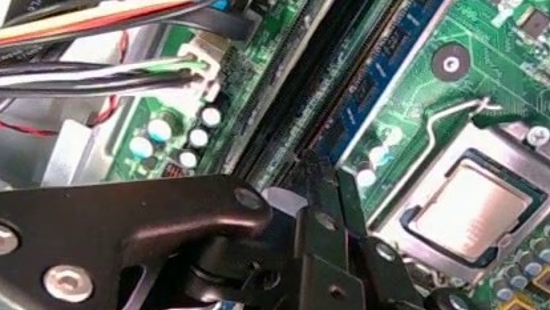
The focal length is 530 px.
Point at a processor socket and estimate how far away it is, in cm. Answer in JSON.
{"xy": [490, 189], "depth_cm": 17.8}
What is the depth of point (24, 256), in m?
0.074
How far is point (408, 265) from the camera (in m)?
0.200
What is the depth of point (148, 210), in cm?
9.7
